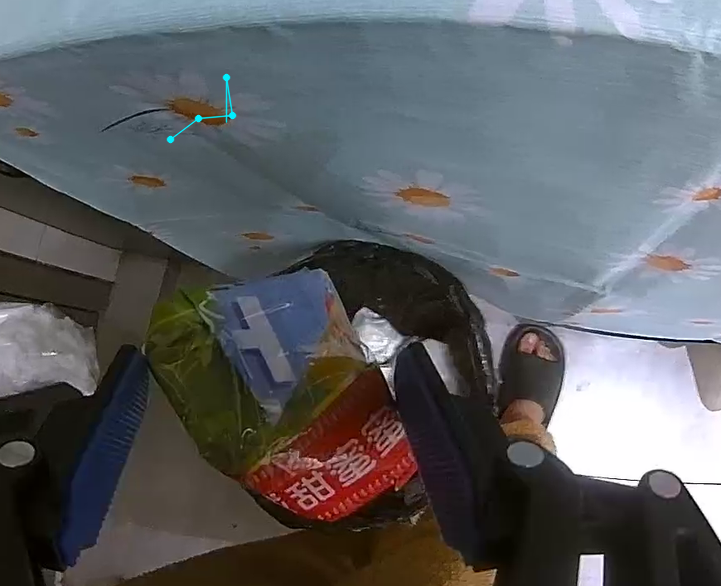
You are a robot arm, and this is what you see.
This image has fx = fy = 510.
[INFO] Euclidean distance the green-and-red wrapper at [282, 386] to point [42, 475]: 56 mm
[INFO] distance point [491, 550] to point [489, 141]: 112 mm
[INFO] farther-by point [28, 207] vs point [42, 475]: 714 mm
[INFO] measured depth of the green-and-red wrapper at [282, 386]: 111 mm
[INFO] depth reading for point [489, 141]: 143 mm
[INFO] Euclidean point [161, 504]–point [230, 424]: 1069 mm
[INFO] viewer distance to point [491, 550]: 71 mm
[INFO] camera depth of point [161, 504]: 997 mm
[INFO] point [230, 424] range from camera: 108 mm
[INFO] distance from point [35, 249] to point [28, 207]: 92 mm
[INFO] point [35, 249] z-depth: 832 mm
